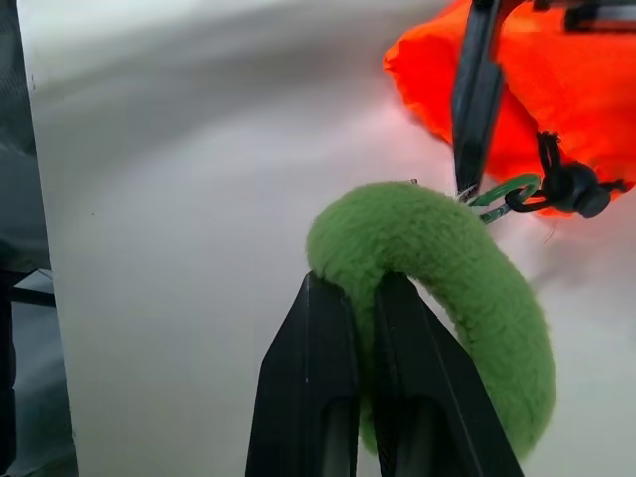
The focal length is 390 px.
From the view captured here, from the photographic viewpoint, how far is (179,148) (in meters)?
0.20

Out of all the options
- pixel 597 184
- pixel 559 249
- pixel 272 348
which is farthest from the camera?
pixel 559 249

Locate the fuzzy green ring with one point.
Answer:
(447,272)

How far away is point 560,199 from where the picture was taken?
130mm

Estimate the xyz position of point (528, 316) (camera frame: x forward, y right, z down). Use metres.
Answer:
(0.082, 0.045, 0.017)

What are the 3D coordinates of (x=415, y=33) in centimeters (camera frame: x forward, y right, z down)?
(17.9, 4.7, -9.4)

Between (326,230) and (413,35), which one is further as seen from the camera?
(413,35)

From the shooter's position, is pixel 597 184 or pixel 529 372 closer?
pixel 529 372

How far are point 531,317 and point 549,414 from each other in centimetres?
2.0

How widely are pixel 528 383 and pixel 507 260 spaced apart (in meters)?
0.03

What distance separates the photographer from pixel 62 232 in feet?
0.58

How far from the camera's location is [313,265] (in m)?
0.08

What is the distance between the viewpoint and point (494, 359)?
0.262ft

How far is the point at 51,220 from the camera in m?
0.18

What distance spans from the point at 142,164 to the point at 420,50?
5.77 inches

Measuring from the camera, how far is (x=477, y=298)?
80 millimetres

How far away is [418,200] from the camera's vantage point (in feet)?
0.27

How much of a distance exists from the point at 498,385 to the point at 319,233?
48 millimetres
